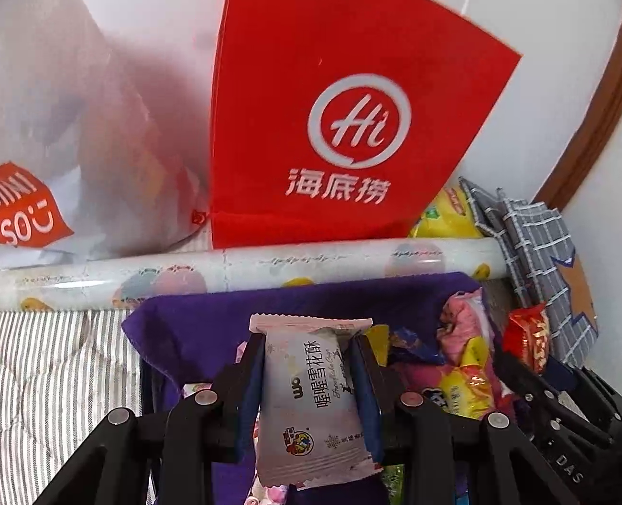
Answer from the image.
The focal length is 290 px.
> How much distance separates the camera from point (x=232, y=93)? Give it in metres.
Close to 0.174 metres.
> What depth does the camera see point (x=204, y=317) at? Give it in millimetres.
Depth: 218 millimetres.
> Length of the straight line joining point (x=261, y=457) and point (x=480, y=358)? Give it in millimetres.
That's roughly 205 millimetres.
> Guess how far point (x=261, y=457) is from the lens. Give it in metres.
Roughly 0.083 metres.
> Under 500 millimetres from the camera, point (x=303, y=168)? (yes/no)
yes
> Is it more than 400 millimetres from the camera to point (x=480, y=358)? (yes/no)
no
